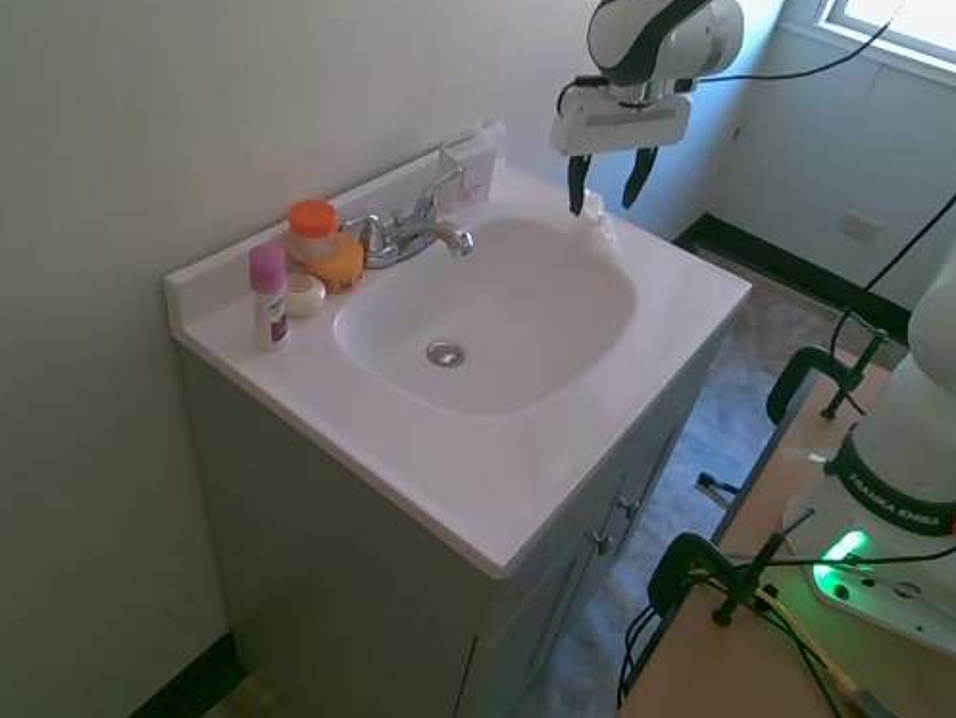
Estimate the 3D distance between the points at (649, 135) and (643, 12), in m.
0.27
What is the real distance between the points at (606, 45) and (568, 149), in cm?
18.7
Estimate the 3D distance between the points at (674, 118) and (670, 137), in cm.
2.7
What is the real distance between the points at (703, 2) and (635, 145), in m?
0.30
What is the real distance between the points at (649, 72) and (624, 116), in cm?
17.4
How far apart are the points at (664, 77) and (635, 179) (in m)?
0.24
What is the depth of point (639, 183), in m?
1.08
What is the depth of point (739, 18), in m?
0.83
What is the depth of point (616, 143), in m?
1.00
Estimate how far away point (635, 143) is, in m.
1.02
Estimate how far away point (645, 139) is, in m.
1.02
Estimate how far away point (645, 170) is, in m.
1.06
